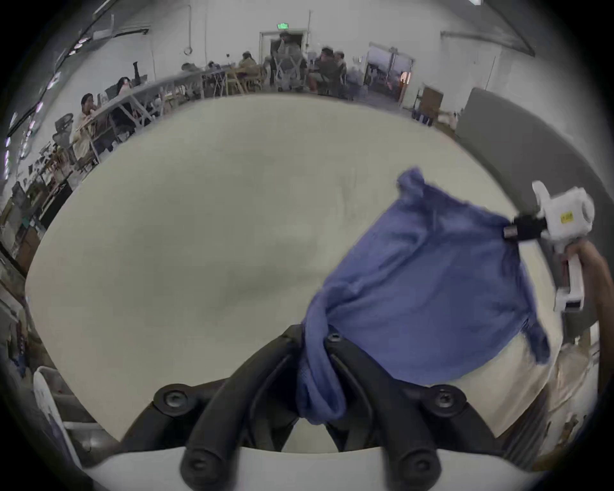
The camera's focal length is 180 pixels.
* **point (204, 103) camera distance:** 79 centimetres
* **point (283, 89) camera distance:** 253 centimetres
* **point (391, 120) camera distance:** 76 centimetres
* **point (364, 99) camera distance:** 411 centimetres
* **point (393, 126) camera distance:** 69 centimetres
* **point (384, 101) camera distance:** 463 centimetres
